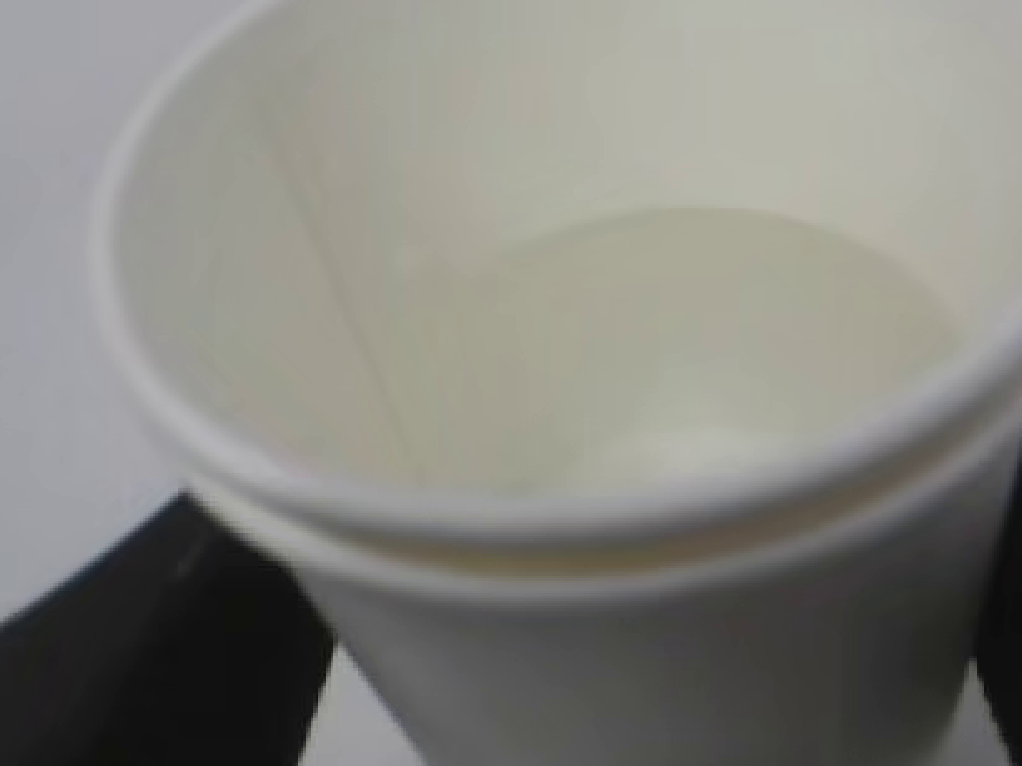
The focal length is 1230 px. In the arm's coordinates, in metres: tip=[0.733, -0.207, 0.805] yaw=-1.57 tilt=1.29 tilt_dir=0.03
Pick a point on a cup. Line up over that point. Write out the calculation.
Cup: at (612, 301)
Spot straight below the gripper: (684, 695)
Offset right in the image ≈ -0.003 m
Offset up in the image ≈ 0.022 m
Image right, in the arm's axes = (cos(yaw), sin(yaw)) = (cos(-1.57), sin(-1.57)) = (0.001, -1.000)
Image up, in the arm's axes = (-sin(yaw), cos(yaw)) = (1.000, 0.001)
Move = offset right · image right + offset up · image up = -0.003 · (0.001, -1.000) + 0.022 · (1.000, 0.001) = (0.022, 0.003) m
Target = tip + move = (0.733, -0.207) + (0.022, 0.003) = (0.755, -0.204) m
Length of the move = √(0.022² + 0.003²) = 0.022 m
Lined up already (within 0.02 m)? 0.022 ≥ 0.02, so no
